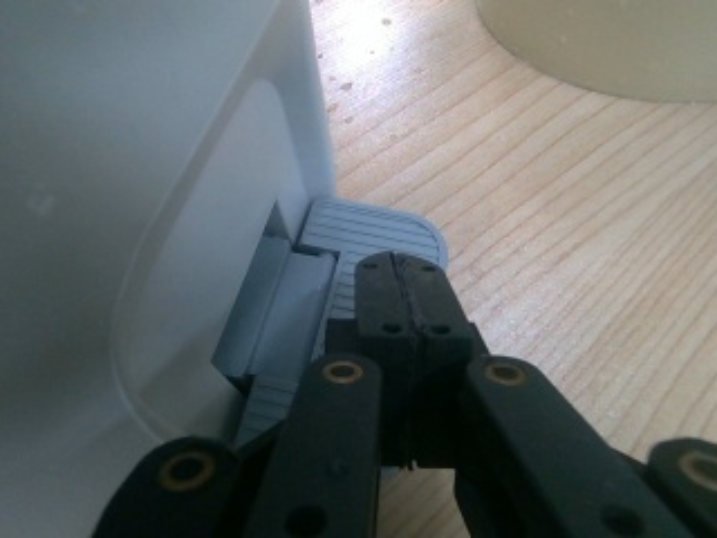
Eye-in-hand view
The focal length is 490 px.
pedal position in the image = (x=379, y=236)
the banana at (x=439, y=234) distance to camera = Not in the image
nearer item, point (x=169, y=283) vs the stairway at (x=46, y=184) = No stairway visible
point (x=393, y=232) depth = 11.7 cm
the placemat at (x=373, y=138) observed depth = Not in view
